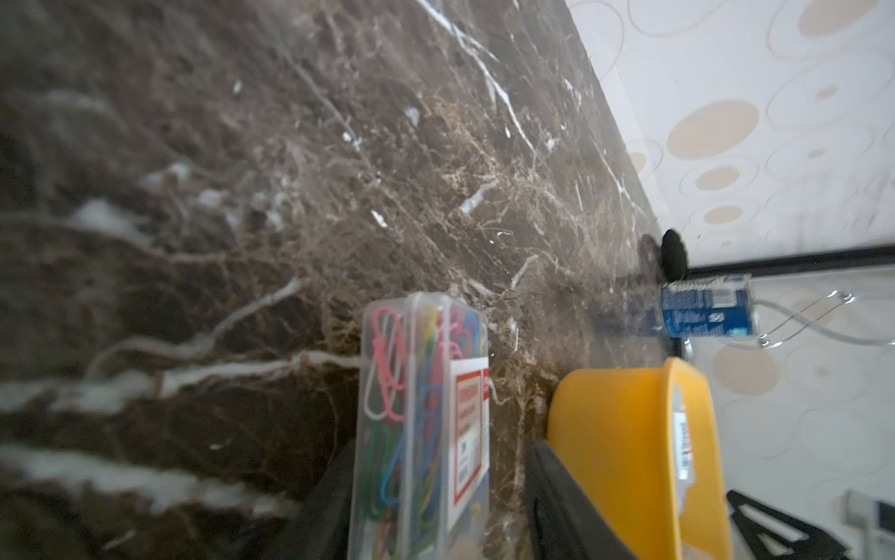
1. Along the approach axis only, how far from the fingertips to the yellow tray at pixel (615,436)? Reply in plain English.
Along the tool axis, the yellow tray at pixel (615,436) sits beyond the tool tip by 4.1 cm.
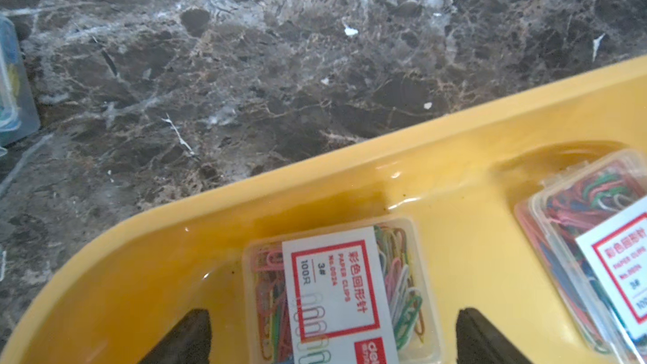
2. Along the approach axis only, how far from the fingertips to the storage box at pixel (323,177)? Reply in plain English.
Along the tool axis, the storage box at pixel (323,177) sits beyond the tool tip by 0.9 cm.
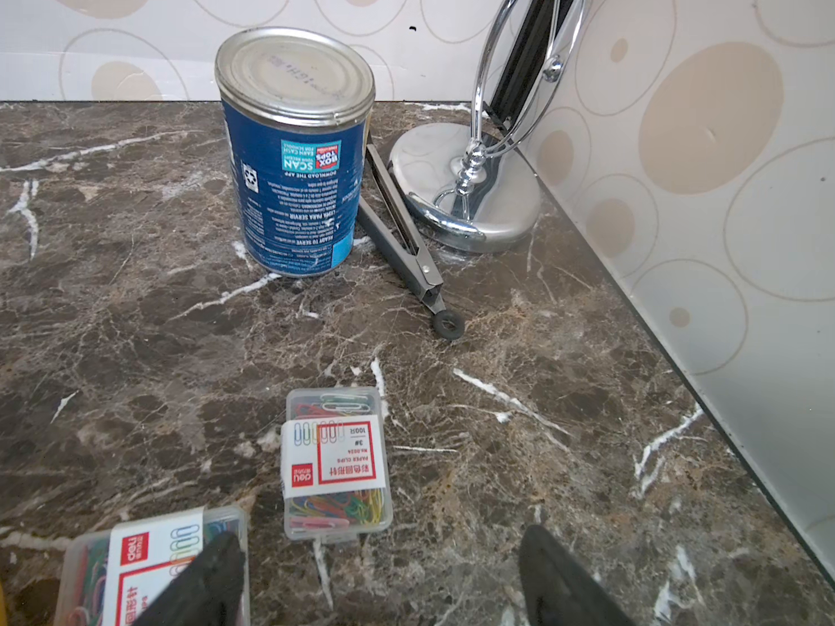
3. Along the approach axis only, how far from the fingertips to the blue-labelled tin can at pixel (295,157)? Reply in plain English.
Along the tool axis, the blue-labelled tin can at pixel (295,157) sits beyond the tool tip by 15.2 cm.
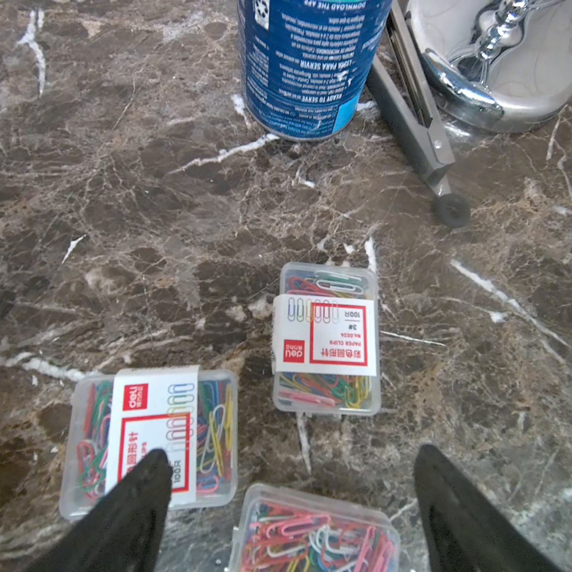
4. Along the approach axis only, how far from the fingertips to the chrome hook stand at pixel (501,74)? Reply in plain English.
Along the tool axis, the chrome hook stand at pixel (501,74) sits beyond the tool tip by 21.3 cm.
